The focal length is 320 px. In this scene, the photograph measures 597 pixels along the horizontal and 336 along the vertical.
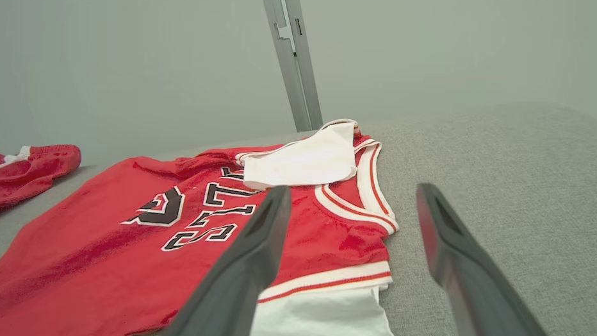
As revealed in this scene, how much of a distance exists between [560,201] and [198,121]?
73.2 centimetres

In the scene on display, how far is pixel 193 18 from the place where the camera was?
0.662 meters

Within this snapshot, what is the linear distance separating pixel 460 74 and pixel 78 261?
0.706m

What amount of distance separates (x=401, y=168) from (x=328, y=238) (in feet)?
0.435

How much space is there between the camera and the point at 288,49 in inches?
26.68

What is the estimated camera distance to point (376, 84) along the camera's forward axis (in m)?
0.682

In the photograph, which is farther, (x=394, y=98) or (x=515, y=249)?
(x=394, y=98)

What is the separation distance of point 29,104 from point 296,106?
63.0 centimetres

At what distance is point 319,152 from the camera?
1.232ft

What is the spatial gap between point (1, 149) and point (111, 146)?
296 mm

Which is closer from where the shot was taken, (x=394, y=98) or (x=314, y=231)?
(x=314, y=231)

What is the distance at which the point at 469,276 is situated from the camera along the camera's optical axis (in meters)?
0.070

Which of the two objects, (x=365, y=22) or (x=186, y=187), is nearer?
(x=186, y=187)

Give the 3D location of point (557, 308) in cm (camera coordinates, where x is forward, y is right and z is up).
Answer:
(18.8, 17.5, -9.6)

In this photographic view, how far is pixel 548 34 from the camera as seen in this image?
0.581 metres

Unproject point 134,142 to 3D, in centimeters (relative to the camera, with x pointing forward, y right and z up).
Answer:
(84.0, -40.6, 6.4)

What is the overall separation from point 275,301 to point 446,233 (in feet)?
0.530

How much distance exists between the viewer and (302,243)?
27.1 cm

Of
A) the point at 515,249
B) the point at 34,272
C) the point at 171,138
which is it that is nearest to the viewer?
the point at 515,249

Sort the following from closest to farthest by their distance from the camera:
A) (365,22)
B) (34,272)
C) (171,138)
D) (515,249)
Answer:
(515,249)
(34,272)
(365,22)
(171,138)

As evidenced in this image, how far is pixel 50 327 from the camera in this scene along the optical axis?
0.270 meters

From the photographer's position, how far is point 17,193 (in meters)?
0.480

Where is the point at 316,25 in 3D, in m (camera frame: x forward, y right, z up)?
(0.639, 0.037, 0.288)
